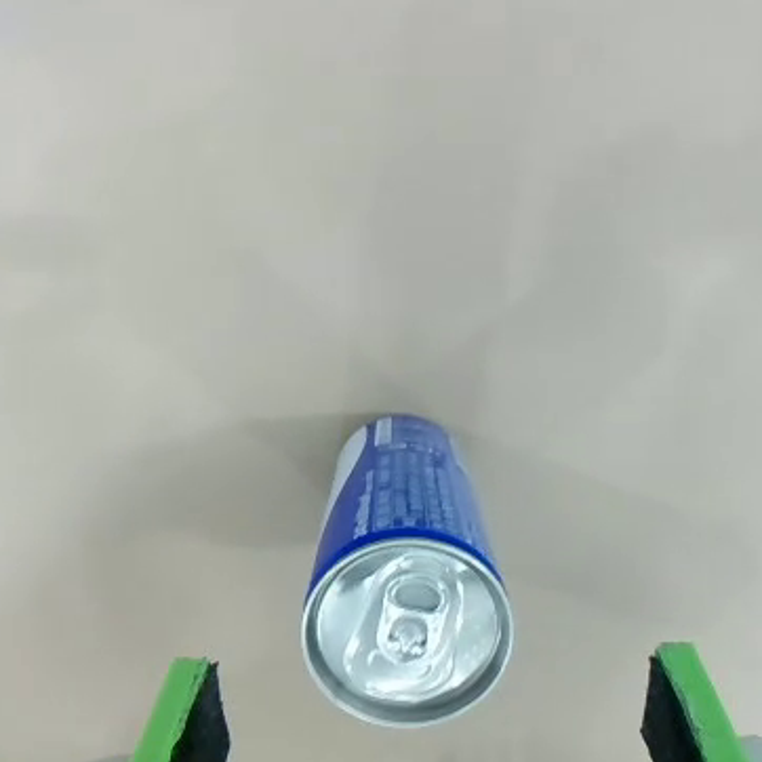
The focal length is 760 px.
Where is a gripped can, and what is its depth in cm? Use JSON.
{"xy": [407, 619], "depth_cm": 18.0}
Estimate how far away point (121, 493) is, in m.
0.301
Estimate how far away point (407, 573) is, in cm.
17.8
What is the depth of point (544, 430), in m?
0.305
